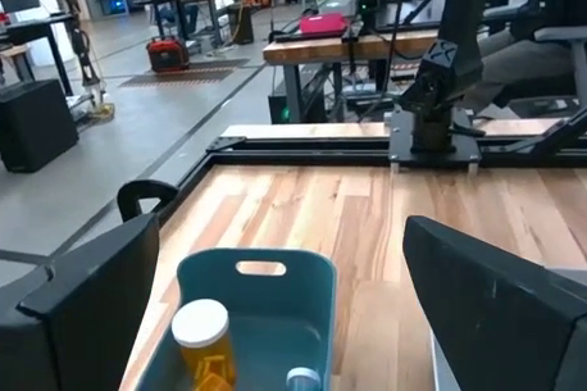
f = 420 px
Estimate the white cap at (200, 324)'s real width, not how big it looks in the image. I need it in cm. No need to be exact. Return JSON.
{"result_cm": 4}

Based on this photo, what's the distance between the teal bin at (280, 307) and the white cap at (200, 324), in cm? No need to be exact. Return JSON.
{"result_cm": 10}

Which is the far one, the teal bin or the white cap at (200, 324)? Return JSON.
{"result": "teal bin"}

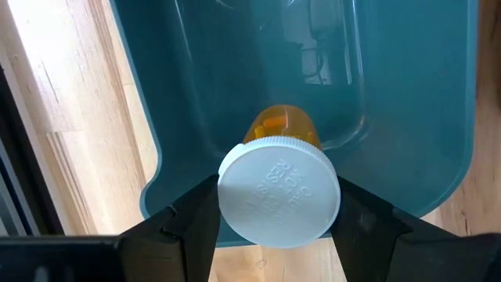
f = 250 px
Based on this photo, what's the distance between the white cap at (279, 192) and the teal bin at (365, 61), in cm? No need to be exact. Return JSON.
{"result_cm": 12}

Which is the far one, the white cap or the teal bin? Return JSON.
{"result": "teal bin"}

